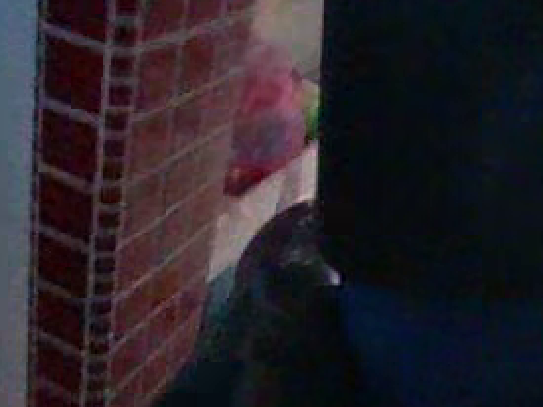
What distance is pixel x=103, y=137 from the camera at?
20.2 inches, roughly.
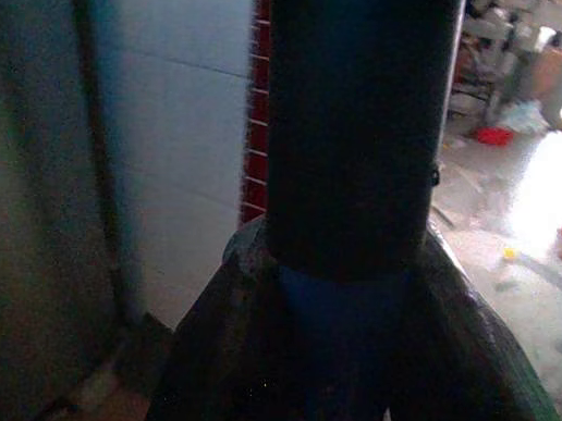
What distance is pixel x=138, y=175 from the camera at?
35.2 inches, roughly.
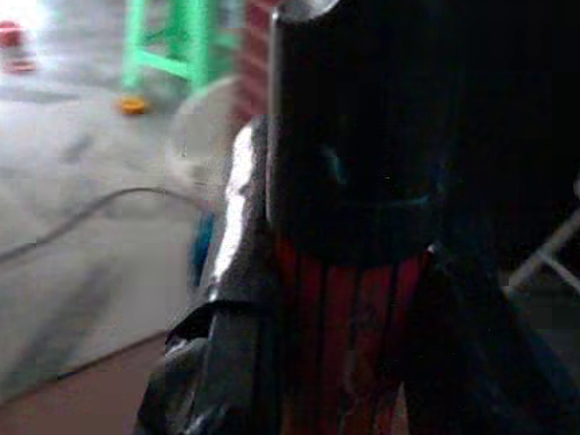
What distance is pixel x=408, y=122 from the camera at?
2.4 inches, roughly.
